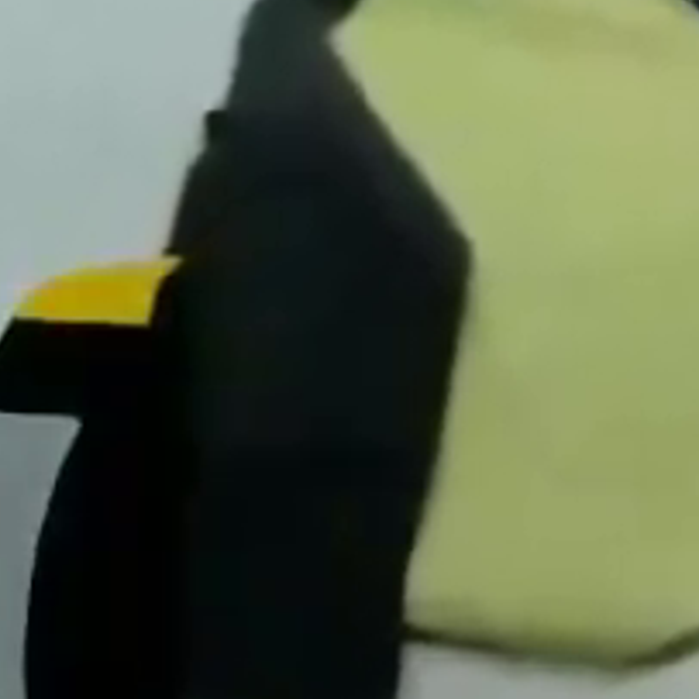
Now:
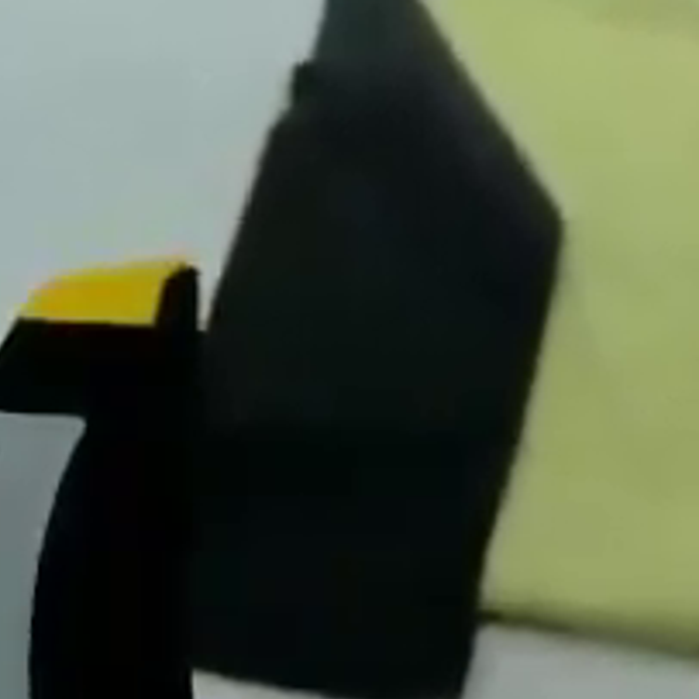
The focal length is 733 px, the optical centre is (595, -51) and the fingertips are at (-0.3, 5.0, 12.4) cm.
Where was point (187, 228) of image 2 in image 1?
[134, 249]
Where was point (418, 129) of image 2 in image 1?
[327, 167]
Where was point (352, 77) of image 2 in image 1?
[263, 120]
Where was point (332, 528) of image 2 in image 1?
[262, 549]
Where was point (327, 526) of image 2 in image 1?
[257, 547]
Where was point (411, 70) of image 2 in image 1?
[320, 111]
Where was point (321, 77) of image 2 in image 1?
[233, 122]
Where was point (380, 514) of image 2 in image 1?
[307, 535]
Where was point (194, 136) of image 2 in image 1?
[120, 174]
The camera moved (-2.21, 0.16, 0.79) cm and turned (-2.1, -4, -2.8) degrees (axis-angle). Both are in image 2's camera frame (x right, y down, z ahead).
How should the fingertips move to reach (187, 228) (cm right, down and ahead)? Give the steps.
Match in image 1: (134, 249)
Lens distortion: too large to triangulate
Estimated depth ~ 21.8 cm
Right of the camera ~ -14.5 cm
Down from the camera ~ 10.0 cm
Offset = (right, down, depth) - fingertips = (-14.5, 10.0, 21.8) - (-0.3, 5.0, 12.4) = (-14.2, 5.0, 9.4) cm
Would closing now pinch that exact spot? no
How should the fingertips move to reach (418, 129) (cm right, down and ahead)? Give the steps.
Match in image 1: (327, 167)
Lens distortion: too large to triangulate
Estimated depth ~ 29.3 cm
Right of the camera ~ -7.4 cm
Down from the camera ~ 7.5 cm
Offset = (right, down, depth) - fingertips = (-7.4, 7.5, 29.3) - (-0.3, 5.0, 12.4) = (-7.1, 2.5, 16.9) cm
Would closing now pinch that exact spot? no
